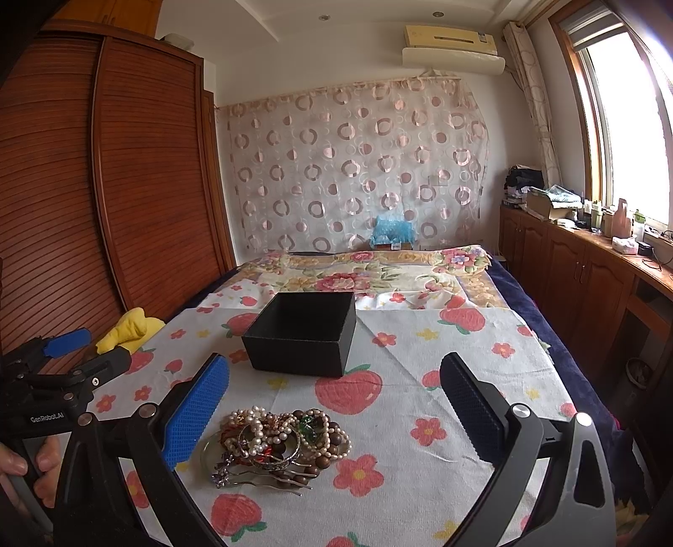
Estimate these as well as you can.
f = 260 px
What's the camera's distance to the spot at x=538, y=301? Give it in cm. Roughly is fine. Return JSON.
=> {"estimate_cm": 135}
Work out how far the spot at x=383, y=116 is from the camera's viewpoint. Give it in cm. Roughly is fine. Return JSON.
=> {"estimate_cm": 175}
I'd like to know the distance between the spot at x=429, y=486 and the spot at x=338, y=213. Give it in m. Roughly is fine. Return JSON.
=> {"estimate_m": 2.13}
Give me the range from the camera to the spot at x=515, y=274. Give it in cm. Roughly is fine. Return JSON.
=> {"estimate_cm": 169}
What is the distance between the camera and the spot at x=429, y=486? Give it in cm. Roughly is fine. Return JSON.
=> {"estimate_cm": 16}
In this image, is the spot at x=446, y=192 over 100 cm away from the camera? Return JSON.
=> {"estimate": true}
